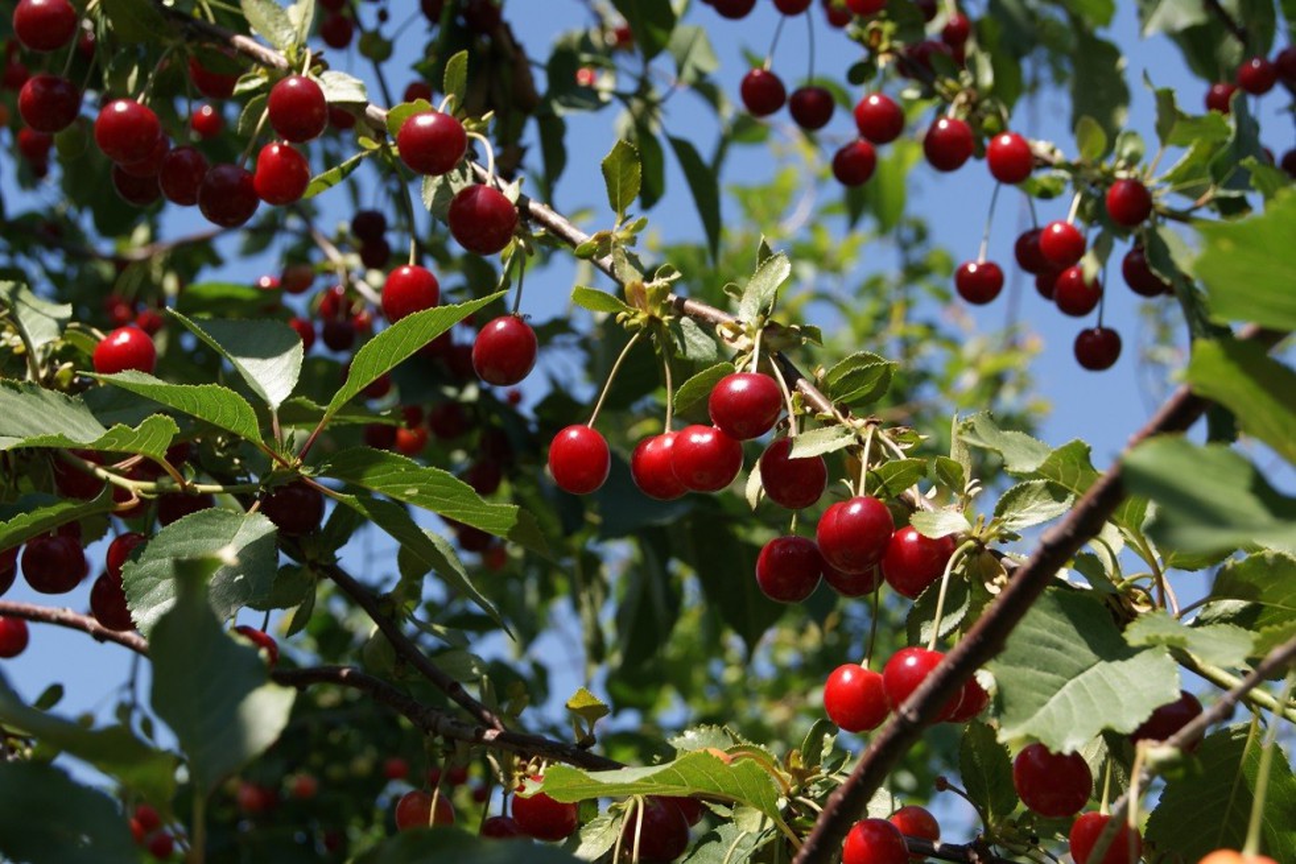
From the image, the width of the ripe cherry at (x=1052, y=781) is estimated at 1.9 cm.
